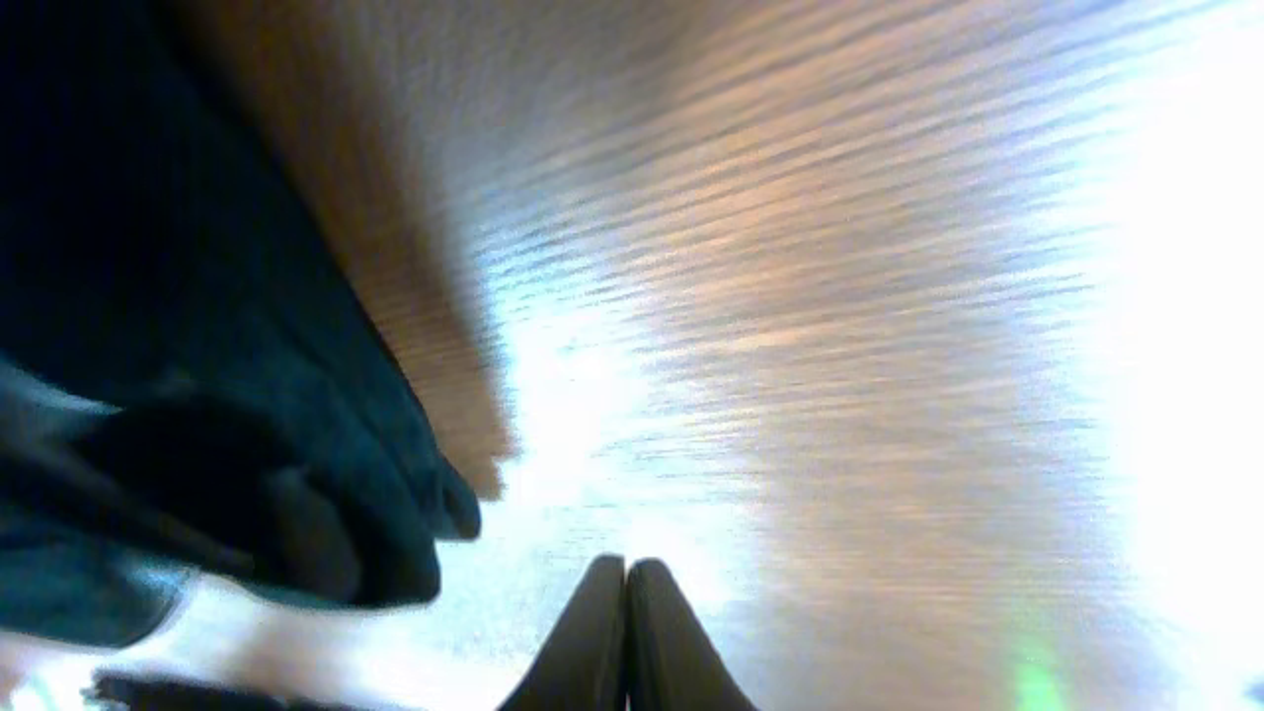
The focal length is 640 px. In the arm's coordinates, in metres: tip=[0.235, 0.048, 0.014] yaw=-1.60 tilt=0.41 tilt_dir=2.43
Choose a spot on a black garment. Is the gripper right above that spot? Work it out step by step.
Black garment: at (172, 277)
Where the gripper would land: (670, 440)
Offset right in the picture ≈ -0.078 m
Offset up in the picture ≈ 0.031 m
Picture right, in the arm's axes = (cos(yaw), sin(yaw)) = (cos(-1.60), sin(-1.60)) = (-0.029, -1.000)
Picture up, in the arm's axes = (-sin(yaw), cos(yaw)) = (1.000, -0.029)
Move = offset right × picture right + offset up × picture up = -0.078 × (-0.029, -1.000) + 0.031 × (1.000, -0.029) = (0.033, 0.077) m
Goal = tip + move = (0.235, 0.048) + (0.033, 0.077) = (0.268, 0.125) m
Length of the move = √(0.033² + 0.077²) = 0.084 m
Lined up (within 0.02 m)? 0.084 ≥ 0.02, so no
